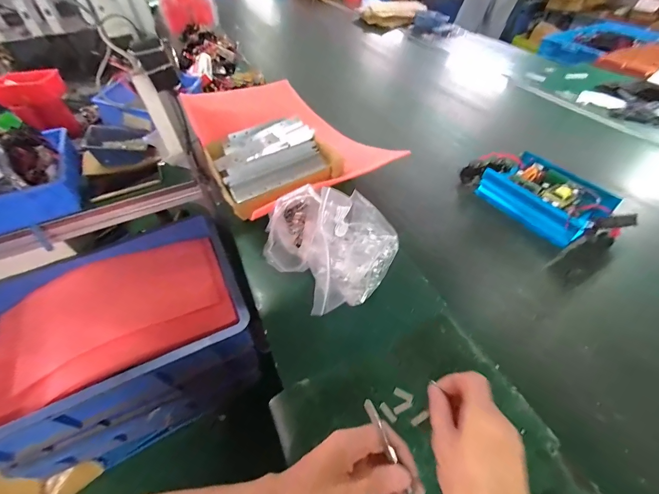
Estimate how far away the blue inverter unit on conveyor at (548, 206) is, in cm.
67.6
